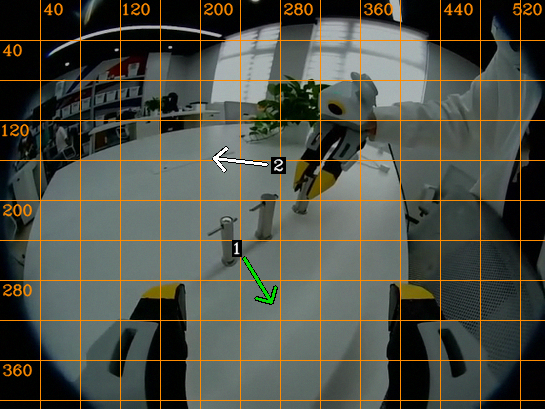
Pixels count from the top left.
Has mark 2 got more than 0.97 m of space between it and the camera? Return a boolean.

false

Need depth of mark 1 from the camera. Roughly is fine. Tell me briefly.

Mark 1 sits about 0.17 m away.

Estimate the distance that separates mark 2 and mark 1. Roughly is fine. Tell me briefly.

It's about 0.46 m.

